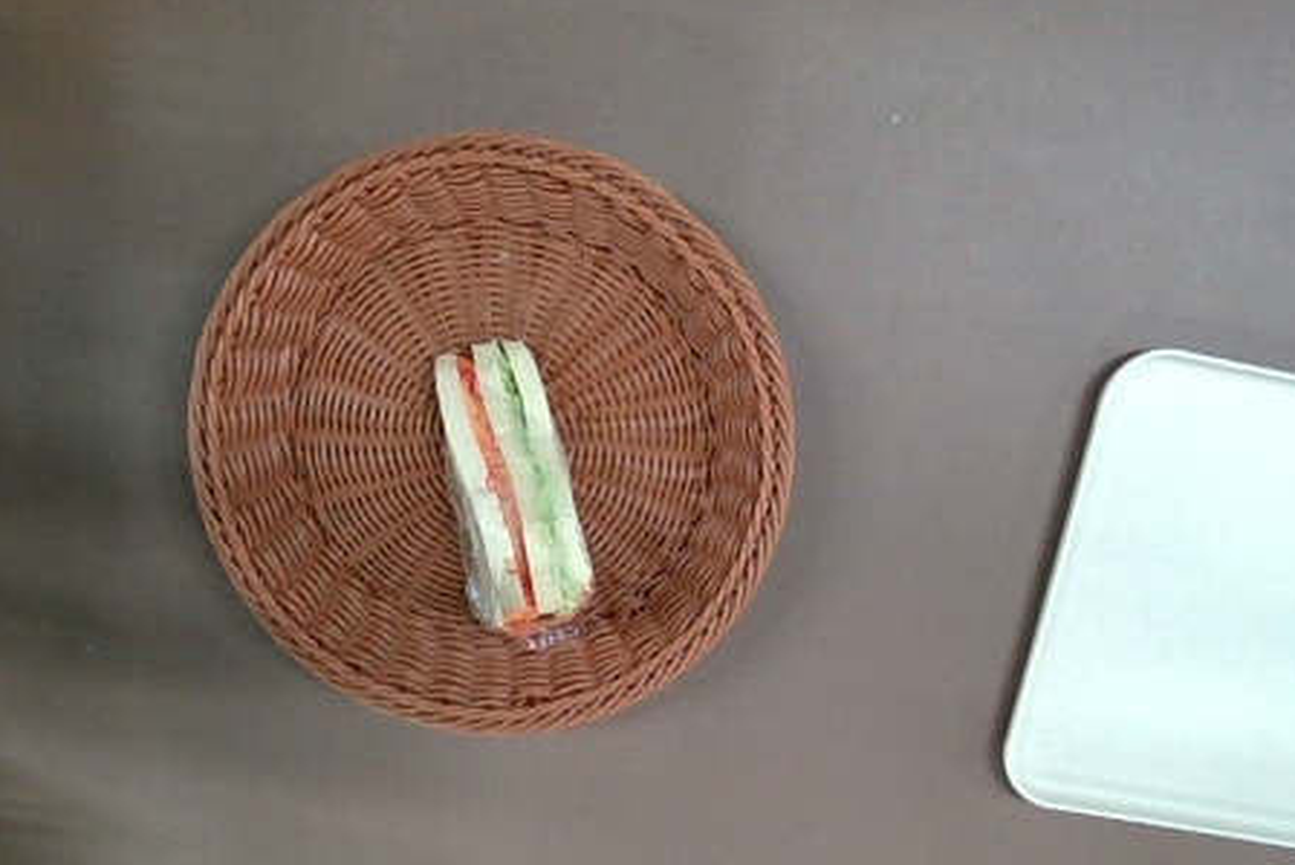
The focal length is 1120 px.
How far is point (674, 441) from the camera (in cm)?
58.5
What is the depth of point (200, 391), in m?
0.531
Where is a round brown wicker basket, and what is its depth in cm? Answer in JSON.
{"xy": [319, 406], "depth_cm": 57.8}
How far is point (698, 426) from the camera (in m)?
0.584
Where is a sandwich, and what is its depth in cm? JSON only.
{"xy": [513, 487], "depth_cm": 51.3}
